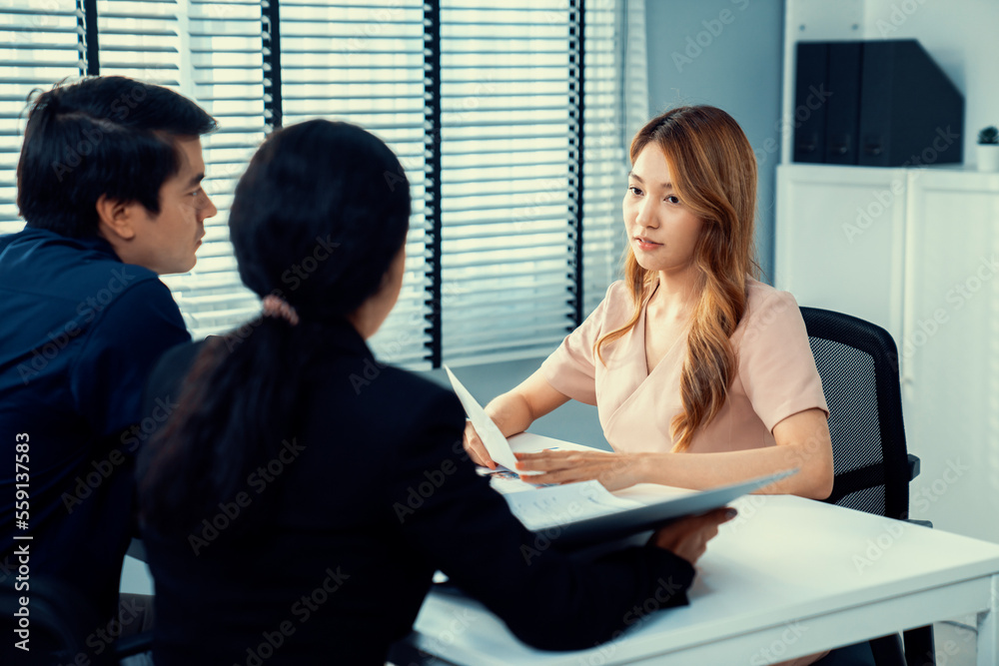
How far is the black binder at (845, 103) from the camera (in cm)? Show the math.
Opposite edges: (845, 42), (841, 164)
Physical size: about 39.4 cm
Size in the image = sqrt((845 - 841)^2 + (164 - 42)^2) = 122 px
Focal length: about 980 px
Depth = focal length * physical size / size in the image = 980 * 39.4 / 122 = 316.5 cm
